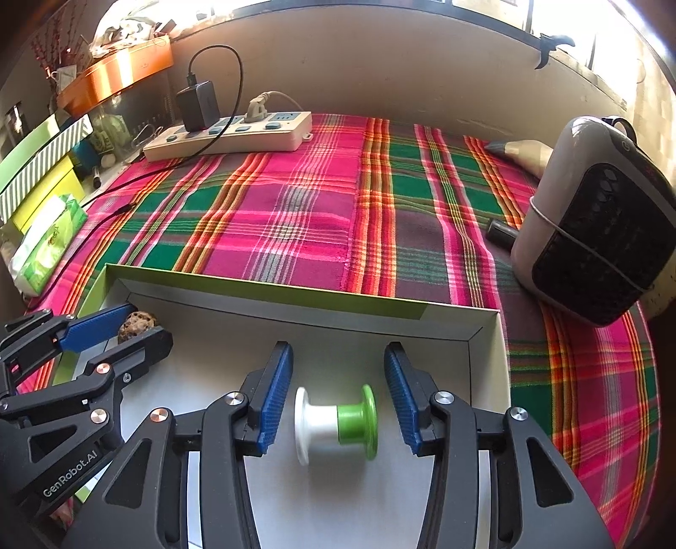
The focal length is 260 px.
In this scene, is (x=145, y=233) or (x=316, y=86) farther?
(x=316, y=86)

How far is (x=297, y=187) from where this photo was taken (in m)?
0.217

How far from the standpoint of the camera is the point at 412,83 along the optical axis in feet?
1.035

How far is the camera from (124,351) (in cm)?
9.1

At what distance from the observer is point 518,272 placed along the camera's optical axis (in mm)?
147

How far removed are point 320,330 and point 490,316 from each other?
88 millimetres

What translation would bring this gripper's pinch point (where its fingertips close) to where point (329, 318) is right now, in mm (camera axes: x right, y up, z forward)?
(-4, 19, 0)

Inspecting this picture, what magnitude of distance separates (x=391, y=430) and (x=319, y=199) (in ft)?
0.579

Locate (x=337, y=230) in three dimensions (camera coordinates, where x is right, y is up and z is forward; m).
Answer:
(0.001, 0.038, 0.186)

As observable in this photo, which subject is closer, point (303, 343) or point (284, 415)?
point (284, 415)

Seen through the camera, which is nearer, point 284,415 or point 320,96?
point 284,415

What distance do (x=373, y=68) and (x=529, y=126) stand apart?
0.284 metres

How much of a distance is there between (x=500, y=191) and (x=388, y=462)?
0.891 feet

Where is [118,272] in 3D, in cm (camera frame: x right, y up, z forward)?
(-14.9, 0.8, 13.2)

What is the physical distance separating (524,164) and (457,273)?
0.787 feet

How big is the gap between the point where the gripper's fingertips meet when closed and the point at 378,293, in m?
0.047

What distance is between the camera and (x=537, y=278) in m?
0.132

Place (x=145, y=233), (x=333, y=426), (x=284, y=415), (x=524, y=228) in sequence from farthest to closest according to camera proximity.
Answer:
(x=145, y=233) → (x=524, y=228) → (x=284, y=415) → (x=333, y=426)

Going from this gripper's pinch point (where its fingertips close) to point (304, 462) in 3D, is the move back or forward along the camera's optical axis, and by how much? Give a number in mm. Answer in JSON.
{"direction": "back", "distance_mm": 39}

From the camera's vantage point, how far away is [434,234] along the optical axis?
183mm

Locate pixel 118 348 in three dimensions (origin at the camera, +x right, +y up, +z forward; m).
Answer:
(-0.105, -0.031, 0.090)

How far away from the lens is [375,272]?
164 millimetres

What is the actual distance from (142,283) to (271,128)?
0.213 m

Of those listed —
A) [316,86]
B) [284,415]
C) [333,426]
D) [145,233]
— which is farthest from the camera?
[316,86]

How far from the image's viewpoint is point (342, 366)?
0.128 meters

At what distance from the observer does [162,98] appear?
0.341 m

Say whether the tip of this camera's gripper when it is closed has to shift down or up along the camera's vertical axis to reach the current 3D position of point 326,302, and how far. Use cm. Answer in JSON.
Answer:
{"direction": "up", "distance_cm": 2.8}
